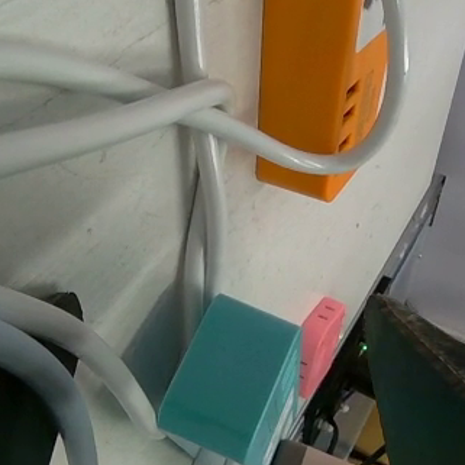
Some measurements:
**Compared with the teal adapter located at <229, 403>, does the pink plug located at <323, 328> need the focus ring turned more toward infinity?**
yes

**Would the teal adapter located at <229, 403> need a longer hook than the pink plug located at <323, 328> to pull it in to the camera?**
no

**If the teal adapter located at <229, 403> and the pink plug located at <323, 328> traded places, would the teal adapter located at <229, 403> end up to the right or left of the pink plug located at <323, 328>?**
right

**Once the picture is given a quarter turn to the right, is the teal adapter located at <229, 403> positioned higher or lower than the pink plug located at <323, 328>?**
higher

